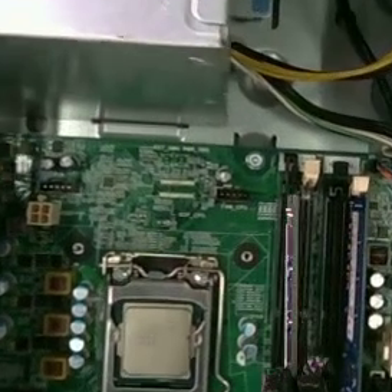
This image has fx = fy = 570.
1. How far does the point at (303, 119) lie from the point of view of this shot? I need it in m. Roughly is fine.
0.26
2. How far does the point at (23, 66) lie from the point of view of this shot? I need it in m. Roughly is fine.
0.15
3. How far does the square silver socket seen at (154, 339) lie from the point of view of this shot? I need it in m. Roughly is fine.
0.25
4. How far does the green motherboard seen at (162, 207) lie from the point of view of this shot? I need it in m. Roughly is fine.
0.26
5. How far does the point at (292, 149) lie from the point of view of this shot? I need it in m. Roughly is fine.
0.26
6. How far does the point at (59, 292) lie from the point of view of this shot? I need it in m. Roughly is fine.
0.25
